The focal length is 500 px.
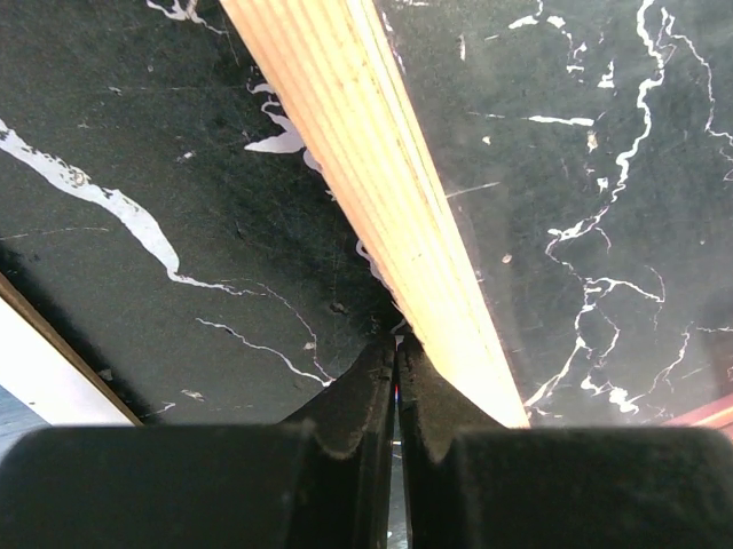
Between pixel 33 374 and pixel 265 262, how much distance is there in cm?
6.0

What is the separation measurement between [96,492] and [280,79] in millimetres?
74

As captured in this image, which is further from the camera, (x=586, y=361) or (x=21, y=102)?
(x=586, y=361)

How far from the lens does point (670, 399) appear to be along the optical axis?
22.5 cm

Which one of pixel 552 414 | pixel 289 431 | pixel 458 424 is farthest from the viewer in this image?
pixel 552 414

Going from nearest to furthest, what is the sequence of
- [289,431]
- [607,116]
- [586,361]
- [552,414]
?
1. [289,431]
2. [607,116]
3. [586,361]
4. [552,414]

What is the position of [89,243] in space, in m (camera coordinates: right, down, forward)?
(-0.058, -0.007, 0.107)

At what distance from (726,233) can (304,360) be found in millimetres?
140

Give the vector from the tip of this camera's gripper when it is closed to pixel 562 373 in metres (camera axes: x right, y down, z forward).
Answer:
(0.067, 0.019, 0.037)

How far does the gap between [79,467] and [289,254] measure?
0.292 ft

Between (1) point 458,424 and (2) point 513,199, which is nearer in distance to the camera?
(1) point 458,424

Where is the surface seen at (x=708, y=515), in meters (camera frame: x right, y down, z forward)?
(0.021, 0.015, 0.028)

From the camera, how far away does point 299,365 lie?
0.488ft

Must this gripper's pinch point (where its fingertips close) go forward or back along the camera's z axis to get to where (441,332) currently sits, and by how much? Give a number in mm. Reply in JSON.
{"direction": "back", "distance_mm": 21}

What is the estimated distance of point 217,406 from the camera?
15.3cm

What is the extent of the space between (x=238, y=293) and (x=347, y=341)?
0.037 metres

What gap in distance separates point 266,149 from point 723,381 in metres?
0.242

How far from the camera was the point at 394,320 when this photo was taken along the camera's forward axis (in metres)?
0.145

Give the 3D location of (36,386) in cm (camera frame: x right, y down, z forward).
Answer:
(-7.9, 2.7, 12.4)

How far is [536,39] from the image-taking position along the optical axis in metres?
0.097

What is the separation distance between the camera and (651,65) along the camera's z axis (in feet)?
0.347

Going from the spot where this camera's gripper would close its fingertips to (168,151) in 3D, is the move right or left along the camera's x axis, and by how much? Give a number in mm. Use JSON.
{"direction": "left", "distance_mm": 46}

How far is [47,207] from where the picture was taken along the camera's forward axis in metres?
0.100

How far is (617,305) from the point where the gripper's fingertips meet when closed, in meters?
0.080

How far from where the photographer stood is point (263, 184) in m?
0.106

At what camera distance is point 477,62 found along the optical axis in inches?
3.84

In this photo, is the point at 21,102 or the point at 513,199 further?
the point at 513,199
